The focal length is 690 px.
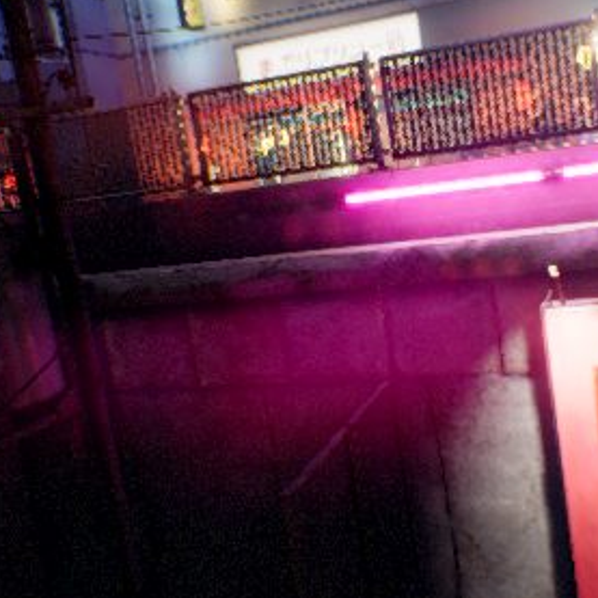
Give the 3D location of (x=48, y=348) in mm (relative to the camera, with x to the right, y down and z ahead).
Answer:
(-2080, 399, 6427)

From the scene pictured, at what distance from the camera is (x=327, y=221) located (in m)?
7.76

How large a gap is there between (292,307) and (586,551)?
3867mm

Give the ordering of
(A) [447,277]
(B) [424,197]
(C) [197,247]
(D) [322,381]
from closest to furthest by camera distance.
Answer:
(A) [447,277] < (B) [424,197] < (D) [322,381] < (C) [197,247]

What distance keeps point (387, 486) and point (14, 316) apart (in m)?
4.19

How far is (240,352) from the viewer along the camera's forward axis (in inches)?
323

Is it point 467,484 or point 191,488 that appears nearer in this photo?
point 467,484

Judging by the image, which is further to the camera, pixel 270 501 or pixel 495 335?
pixel 270 501

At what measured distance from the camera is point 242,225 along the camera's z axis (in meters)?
8.22

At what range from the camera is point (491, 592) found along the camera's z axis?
7612 millimetres

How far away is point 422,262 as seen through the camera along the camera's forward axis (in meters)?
6.84

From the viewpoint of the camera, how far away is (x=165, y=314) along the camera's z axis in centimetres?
853

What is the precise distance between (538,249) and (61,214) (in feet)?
15.0

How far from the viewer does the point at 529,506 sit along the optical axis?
717 cm

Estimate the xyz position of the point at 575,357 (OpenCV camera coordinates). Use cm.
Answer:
(249, 53, 594)

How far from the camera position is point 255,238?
323 inches

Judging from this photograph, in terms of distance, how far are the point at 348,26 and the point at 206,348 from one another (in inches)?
604

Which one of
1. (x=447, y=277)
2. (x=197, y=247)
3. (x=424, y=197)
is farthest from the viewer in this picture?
(x=197, y=247)

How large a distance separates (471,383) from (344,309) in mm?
1569

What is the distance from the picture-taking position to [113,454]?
7.48 meters

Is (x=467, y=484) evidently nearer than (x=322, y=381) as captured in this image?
Yes

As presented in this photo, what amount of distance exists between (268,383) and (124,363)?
1928 mm

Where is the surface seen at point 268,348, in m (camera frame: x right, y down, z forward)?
(-0.29, 0.54, 8.04)
